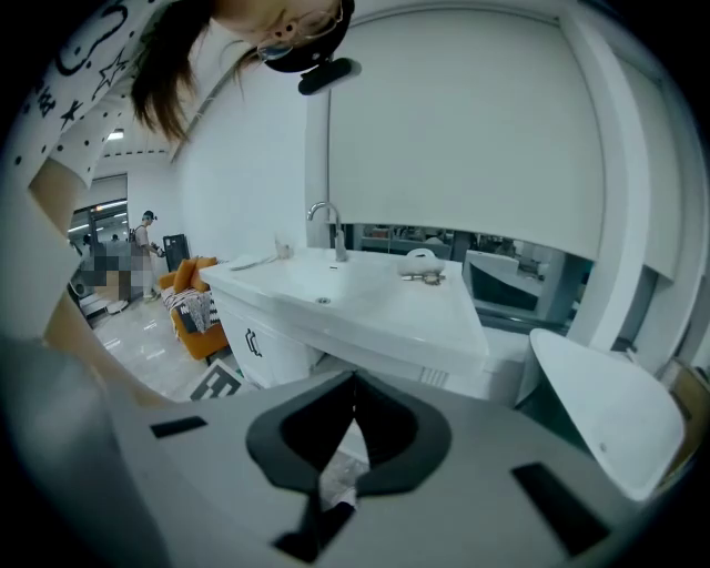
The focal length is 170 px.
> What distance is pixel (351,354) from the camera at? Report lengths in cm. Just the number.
34.8
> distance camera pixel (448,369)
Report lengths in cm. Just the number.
22.6
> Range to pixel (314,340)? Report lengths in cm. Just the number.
39.1
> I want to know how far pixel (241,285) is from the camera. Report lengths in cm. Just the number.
42.8
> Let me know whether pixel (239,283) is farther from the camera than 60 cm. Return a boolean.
false
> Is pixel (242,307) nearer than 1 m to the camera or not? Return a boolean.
true
